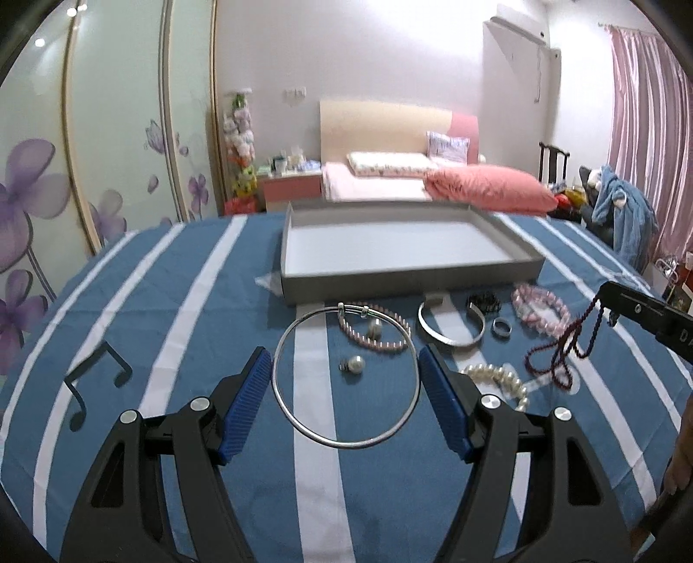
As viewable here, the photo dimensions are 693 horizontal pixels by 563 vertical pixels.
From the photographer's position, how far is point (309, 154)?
205.1 centimetres

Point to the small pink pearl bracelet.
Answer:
(374, 336)

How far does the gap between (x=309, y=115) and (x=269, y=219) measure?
1.906 meters

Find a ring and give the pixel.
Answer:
(502,325)

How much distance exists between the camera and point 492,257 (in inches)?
13.21

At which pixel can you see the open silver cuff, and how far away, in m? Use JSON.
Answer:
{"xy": [449, 329], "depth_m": 0.228}

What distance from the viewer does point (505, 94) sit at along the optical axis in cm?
183.3

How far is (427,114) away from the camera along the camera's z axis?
1901mm

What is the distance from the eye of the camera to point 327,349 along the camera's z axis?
210mm

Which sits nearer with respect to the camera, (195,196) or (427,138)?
(195,196)

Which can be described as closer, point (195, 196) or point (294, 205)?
point (294, 205)

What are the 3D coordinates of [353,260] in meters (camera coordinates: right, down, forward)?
(0.009, -0.025, 0.321)

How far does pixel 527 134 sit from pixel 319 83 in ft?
7.320

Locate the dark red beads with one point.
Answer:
(563,350)

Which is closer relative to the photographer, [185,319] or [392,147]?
[185,319]

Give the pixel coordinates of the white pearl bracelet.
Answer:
(498, 378)

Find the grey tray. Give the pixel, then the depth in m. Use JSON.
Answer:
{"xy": [411, 283], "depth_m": 0.257}

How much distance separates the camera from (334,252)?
0.336m

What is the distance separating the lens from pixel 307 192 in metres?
1.910

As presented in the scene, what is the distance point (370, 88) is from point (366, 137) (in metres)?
0.457

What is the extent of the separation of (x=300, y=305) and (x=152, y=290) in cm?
19.5

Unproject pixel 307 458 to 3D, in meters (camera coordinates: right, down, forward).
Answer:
(-0.023, 0.108, 0.136)

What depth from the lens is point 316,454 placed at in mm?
139
